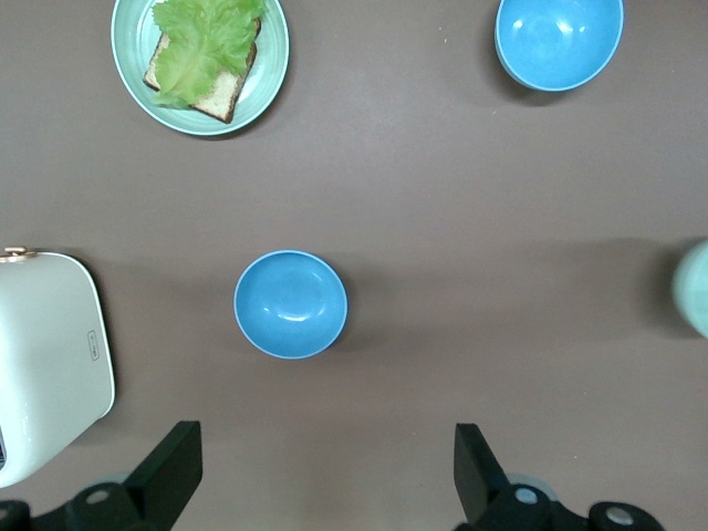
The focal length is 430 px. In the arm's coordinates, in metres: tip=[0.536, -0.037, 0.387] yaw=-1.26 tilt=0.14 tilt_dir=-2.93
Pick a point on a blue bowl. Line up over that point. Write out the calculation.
Blue bowl: pixel (291, 298)
Going straight down, the gripper lands at: (352, 250)
Gap right in the image: about -0.082 m
Gap up in the image: about -0.061 m
Image right, in the arm's axes = (cos(yaw), sin(yaw)) = (cos(-1.26), sin(-1.26)) = (0.306, -0.952)
Image up, in the arm's axes = (-sin(yaw), cos(yaw)) = (0.952, 0.306)
Move = gap right * image right + gap up * image up = -0.082 * (0.306, -0.952) + (-0.061) * (0.952, 0.306) = (-0.083, 0.059) m
Target = tip + move = (0.536, -0.037) + (-0.083, 0.059) = (0.453, 0.022) m
Length of the move = sqrt((-0.083)^2 + 0.059^2) = 0.102 m
Lined up to begin with (within 0.02 m)? 0.102 >= 0.02, so no
